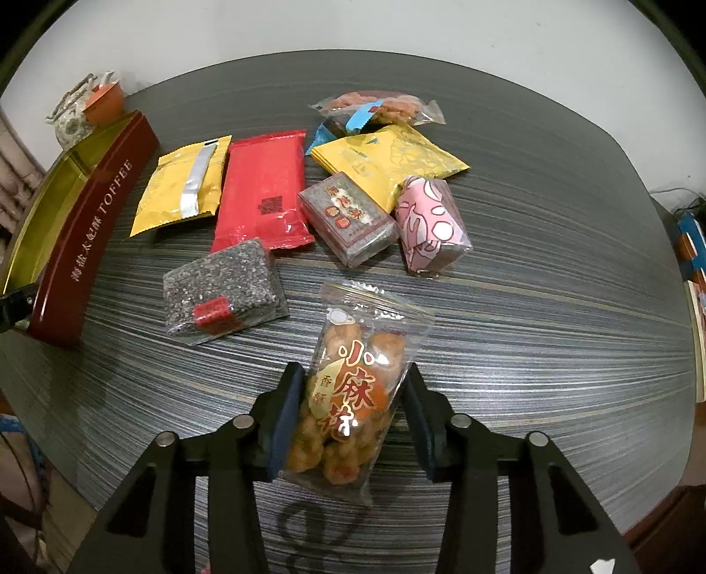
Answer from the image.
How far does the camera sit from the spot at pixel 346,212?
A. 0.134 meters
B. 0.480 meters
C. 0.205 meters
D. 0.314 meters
A. 0.134 meters

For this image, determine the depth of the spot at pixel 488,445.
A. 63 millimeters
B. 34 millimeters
A. 63 millimeters

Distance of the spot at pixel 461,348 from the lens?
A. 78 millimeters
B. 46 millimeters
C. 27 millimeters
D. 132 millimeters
D. 132 millimeters

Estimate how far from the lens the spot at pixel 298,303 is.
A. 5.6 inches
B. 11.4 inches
A. 5.6 inches

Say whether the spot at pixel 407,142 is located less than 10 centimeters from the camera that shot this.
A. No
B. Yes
A. No

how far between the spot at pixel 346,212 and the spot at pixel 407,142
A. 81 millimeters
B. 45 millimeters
A. 81 millimeters

